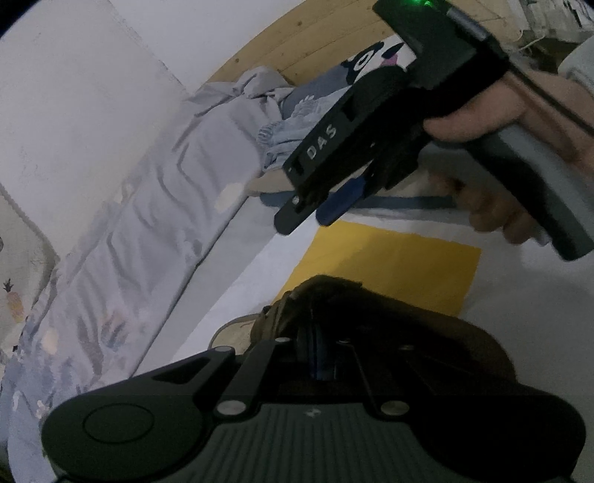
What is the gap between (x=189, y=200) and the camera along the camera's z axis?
0.699 m

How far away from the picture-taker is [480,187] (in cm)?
12.4

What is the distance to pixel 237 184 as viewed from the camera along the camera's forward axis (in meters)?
0.692

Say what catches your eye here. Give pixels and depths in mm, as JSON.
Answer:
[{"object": "yellow rectangle", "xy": [390, 268], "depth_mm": 235}]

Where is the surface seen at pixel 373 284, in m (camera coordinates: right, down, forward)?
(0.052, 0.021, 0.236)

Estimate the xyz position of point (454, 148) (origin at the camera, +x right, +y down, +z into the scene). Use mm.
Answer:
(75, -59, 124)

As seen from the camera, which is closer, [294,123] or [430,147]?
[430,147]

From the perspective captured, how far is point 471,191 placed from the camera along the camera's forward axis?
132mm

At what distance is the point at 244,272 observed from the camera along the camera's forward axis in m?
0.359

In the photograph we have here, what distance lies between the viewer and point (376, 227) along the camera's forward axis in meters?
0.271

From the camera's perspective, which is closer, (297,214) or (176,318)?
(297,214)

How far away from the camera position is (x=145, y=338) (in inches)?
17.75

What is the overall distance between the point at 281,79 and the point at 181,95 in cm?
72.5

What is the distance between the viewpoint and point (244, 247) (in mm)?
470

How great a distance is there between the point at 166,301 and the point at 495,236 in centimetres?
55.4

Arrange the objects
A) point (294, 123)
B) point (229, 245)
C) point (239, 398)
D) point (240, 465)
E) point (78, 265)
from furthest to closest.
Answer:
point (78, 265)
point (229, 245)
point (294, 123)
point (239, 398)
point (240, 465)

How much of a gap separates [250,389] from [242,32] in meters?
1.250

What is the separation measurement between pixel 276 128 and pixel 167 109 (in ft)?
3.752
